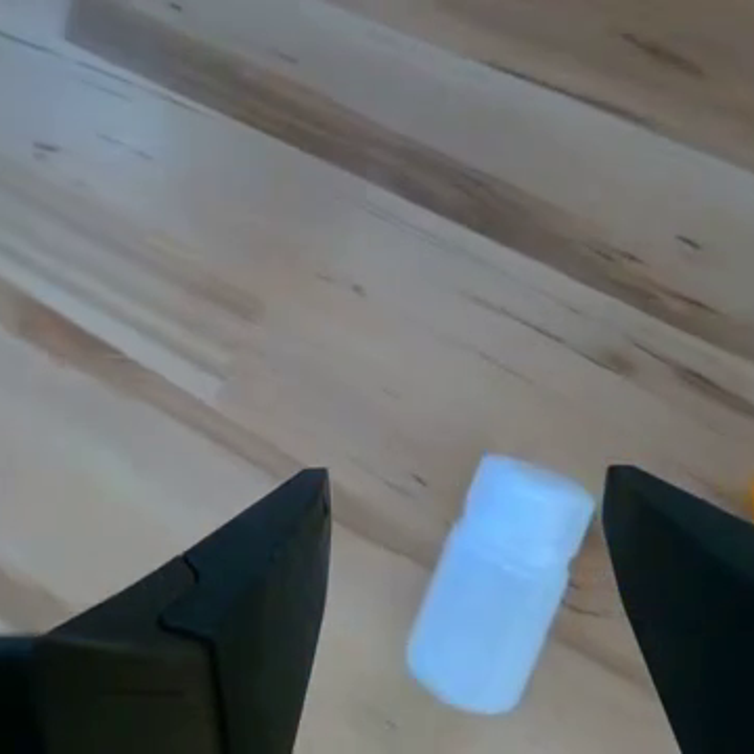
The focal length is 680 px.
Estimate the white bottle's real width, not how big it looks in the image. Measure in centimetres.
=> 3.5 centimetres.
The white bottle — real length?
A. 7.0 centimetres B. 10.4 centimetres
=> A.
